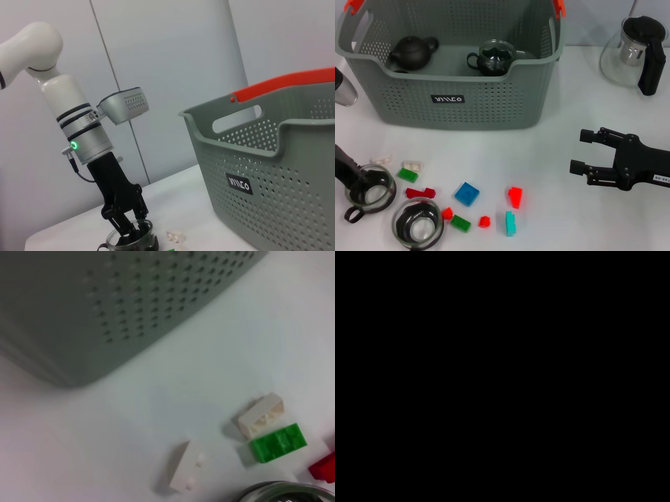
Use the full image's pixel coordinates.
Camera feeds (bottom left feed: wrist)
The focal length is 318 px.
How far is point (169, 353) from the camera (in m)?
0.24
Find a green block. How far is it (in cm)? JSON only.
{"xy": [279, 443], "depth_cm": 21.2}
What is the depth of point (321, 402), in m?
0.23
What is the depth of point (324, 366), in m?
0.24
